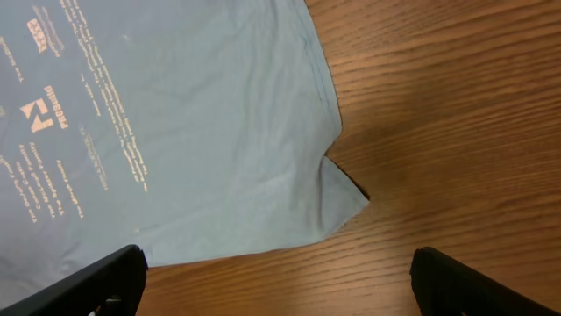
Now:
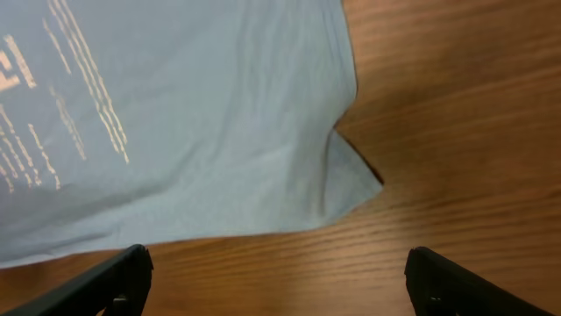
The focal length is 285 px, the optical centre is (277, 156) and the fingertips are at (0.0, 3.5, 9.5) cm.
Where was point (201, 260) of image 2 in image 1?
[210, 278]
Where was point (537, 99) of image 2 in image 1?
[478, 131]
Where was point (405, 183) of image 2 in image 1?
[385, 201]
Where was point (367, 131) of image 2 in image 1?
[352, 158]
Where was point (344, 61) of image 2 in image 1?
[330, 103]
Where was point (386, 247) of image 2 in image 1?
[373, 258]
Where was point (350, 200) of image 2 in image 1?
[343, 215]
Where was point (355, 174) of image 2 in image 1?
[346, 192]
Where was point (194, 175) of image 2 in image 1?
[206, 200]
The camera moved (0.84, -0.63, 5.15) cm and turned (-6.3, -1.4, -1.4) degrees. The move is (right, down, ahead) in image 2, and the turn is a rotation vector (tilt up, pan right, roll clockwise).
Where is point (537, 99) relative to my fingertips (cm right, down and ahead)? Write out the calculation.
Same point in image 1: (478, 131)
Lens distortion: small
With the camera's turn undone = (478, 131) rotated by (6.3, 1.4, 1.4) degrees = (493, 103)
Shift in x = 493 − 537 = -44 px
Pixels from centre = 493 − 277 = 216 px
Depth = (focal length × move right − pixels from centre × move ahead) / shift = (285 × 0.84 − 216 × 5.15) / (-44) = (239.4 − 1112.4) / (-44) = -873 / (-44) = 19.8 cm
Right of the camera ≈ 18.3 cm
Down from the camera ≈ -4.0 cm
From the fingertips = (right, down, depth) − fingertips = (18.3, -4.0, 19.8) − (0.0, 3.5, 9.5) = (18.3, -7.5, 10.3) cm
Between the fingers? no
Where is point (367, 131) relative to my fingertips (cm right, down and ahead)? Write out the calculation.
Same point in image 1: (352, 158)
Lens distortion: small
With the camera's turn undone = (352, 158) rotated by (6.3, 1.4, 1.4) degrees = (360, 128)
Shift in x = 360 − 367 = -7 px, too small to triangulate
Depth ≈ 23.0 cm
Right of the camera = (x − centre x) × depth / focal length = (367 − 277) × 23.0 / 285 = 7.3 cm
Down from the camera = (y − centre y) × depth / focal length = (131 − 156) × 23.0 / 285 = -2.0 cm
From the fingertips = (right, down, depth) − fingertips = (7.3, -2.0, 23.0) − (0.0, 3.5, 9.5) = (7.3, -5.5, 13.5) cm
Between the fingers? no
